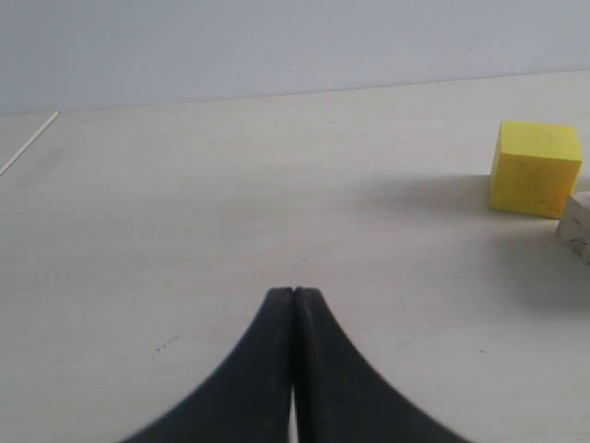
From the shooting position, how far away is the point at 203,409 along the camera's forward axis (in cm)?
6.6

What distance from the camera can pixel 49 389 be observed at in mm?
301

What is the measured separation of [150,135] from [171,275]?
274 mm

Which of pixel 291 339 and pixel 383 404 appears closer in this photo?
pixel 383 404

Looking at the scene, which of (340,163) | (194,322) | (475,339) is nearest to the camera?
(475,339)

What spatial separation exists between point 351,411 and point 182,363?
0.879 feet

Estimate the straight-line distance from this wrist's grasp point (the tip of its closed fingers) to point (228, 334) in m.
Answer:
0.219

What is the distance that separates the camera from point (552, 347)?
0.295 meters

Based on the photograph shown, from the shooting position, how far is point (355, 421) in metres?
0.063

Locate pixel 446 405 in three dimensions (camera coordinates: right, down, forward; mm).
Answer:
(90, 120, 270)

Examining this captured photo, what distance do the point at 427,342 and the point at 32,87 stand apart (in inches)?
25.12

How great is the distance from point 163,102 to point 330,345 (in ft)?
2.103

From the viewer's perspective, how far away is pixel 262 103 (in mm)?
644

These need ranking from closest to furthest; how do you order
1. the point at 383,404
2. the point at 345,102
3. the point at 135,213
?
the point at 383,404 < the point at 135,213 < the point at 345,102

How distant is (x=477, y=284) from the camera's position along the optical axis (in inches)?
13.48

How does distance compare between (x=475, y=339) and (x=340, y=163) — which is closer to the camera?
(x=475, y=339)

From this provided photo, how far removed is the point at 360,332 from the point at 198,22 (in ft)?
1.532

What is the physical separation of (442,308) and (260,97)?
43.4 centimetres

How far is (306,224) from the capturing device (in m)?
0.417

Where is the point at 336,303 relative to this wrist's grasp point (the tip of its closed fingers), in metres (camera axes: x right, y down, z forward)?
(0.031, 0.044, 0.219)

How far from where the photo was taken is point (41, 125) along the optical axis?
25.40 inches

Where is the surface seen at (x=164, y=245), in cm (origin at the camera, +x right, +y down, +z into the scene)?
(-11.6, 4.0, 41.1)

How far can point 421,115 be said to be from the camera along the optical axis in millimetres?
573

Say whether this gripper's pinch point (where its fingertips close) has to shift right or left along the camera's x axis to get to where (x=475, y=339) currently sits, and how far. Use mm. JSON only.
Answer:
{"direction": "right", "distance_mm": 120}

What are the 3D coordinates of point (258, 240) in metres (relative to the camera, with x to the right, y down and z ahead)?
(-0.031, 0.035, 0.404)

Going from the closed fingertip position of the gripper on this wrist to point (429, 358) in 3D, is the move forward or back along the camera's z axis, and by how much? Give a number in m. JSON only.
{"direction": "forward", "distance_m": 0.176}

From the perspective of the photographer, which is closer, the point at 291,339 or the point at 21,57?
the point at 291,339
